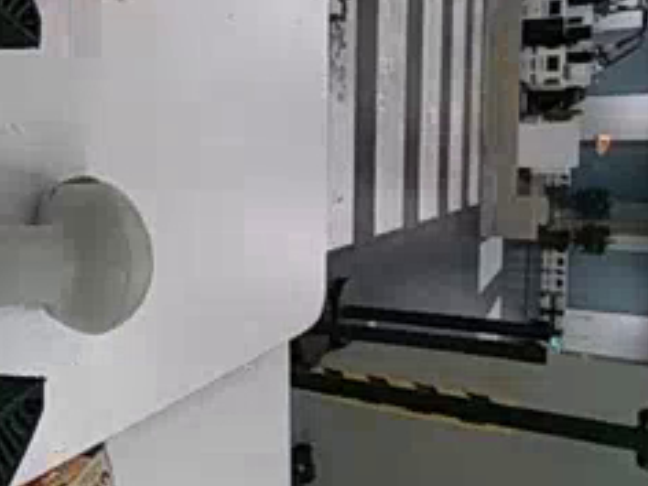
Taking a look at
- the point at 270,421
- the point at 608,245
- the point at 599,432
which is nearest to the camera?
the point at 270,421

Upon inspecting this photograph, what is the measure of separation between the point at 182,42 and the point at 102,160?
10.8cm

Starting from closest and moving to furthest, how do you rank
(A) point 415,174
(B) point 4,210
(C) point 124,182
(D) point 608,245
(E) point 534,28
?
(B) point 4,210, (C) point 124,182, (A) point 415,174, (E) point 534,28, (D) point 608,245

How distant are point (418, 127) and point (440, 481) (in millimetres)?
2350

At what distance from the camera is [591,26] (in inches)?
354.46

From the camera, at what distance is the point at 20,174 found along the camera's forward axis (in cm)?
27.0

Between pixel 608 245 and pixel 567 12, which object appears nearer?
pixel 567 12

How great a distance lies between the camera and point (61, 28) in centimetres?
28.4

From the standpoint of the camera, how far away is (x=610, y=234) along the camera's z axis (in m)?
14.249

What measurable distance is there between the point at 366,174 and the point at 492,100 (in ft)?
13.309

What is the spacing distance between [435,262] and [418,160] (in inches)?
37.56

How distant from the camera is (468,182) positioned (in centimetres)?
569.1

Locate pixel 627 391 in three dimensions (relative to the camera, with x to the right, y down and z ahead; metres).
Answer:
(1.156, 0.567, 2.447)

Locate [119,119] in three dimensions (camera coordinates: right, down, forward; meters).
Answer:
(-0.118, -0.071, 0.329)

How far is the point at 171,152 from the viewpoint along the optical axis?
0.376 m

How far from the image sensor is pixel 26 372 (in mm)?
286

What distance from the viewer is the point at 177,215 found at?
0.385 m

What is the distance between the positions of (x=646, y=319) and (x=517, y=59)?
29.787 ft

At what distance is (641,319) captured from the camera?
14.169 m

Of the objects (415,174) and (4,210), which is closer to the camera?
(4,210)

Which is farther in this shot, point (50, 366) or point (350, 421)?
point (350, 421)

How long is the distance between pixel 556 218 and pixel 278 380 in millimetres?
15001

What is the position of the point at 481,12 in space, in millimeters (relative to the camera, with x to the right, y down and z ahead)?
(1542, -2286, 5934)
